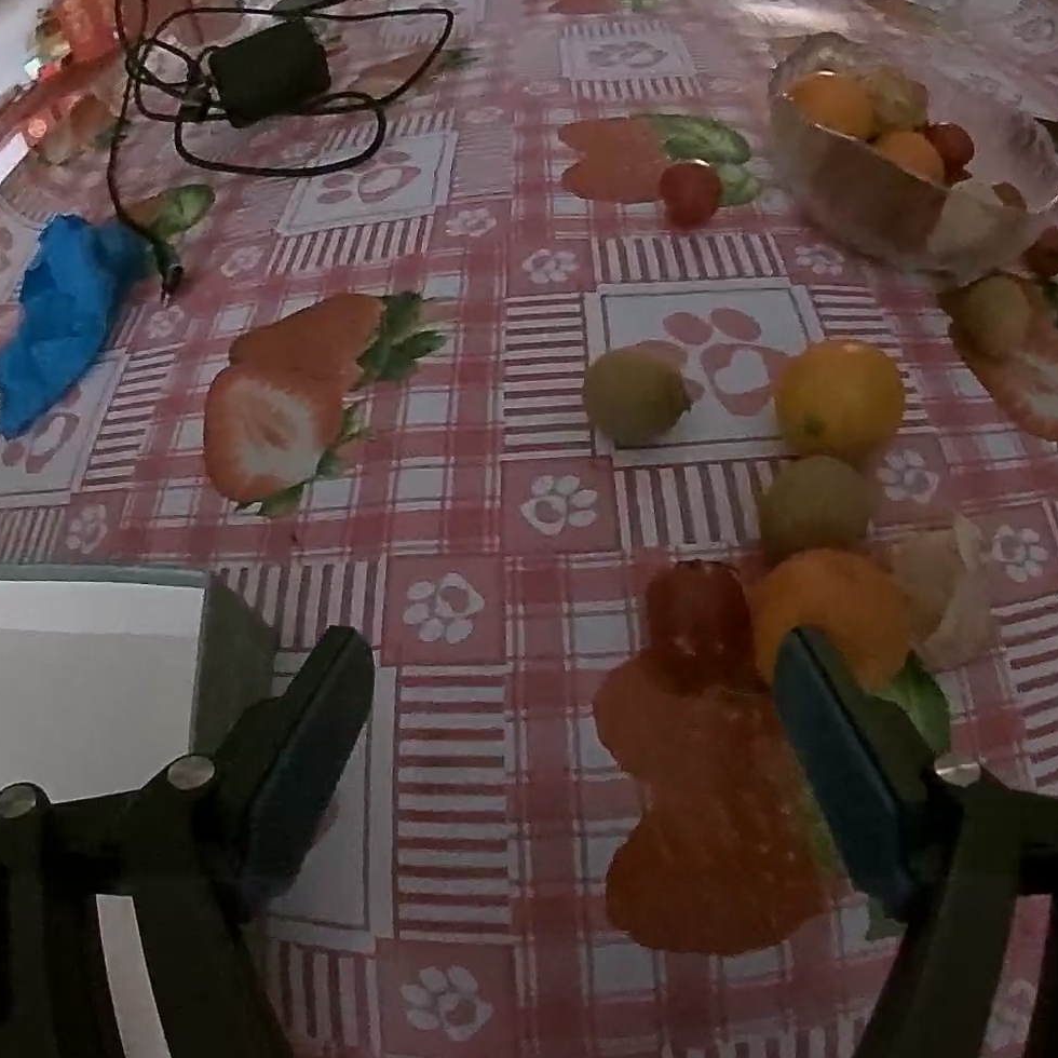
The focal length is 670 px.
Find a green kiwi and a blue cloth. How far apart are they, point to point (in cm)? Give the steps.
Green kiwi: at (638, 395), depth: about 16.5 cm
Blue cloth: at (58, 316), depth: about 21.3 cm
Offset in the image plane: about 23.7 cm
Depth offset = 21.3 - 16.5 = 4.8 cm
Total distance = sqrt(offset in the image plane^2 + depth offset^2) = sqrt(23.7^2 + 4.8^2) = 24.2 cm
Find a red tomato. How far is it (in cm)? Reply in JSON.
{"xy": [690, 191], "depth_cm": 22.1}
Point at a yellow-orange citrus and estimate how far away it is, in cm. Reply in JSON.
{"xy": [842, 398], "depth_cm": 15.0}
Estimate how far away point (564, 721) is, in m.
0.14
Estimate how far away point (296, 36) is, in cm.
29.9
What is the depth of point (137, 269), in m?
0.24
